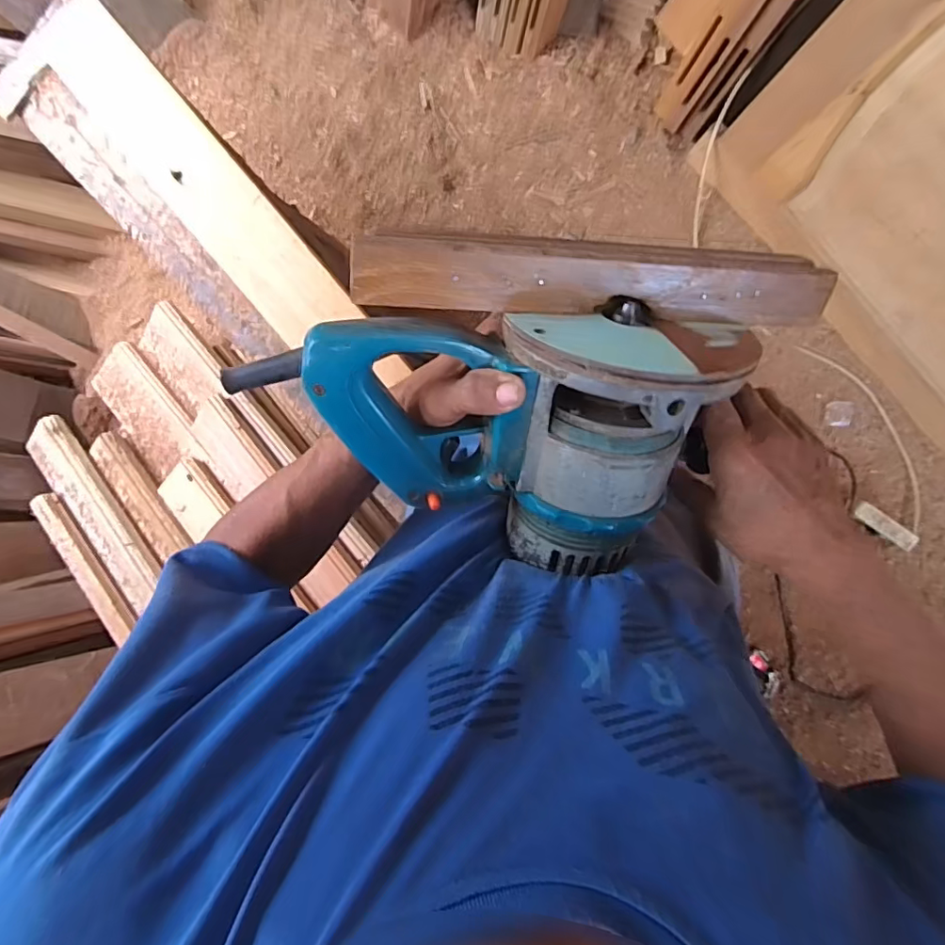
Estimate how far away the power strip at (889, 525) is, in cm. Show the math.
Opposite edges: (855, 507), (916, 547)
Actual size ≈ 16.4 cm
Apparent size = √((916 - 855)² + (547 - 507)²) = 73 px
Focal length ≈ 520 px
Distance = focal length × actual size / apparent size = 520 × 16.4 / 73 = 116.8 cm
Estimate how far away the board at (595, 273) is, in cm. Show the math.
Opposite edges: (350, 267), (833, 288)
Actual size ≈ 28.7 cm
Apparent size = √((833 - 350)² + (288 - 267)²) = 483 px
Distance = focal length × actual size / apparent size = 520 × 28.7 / 483 = 30.9 cm
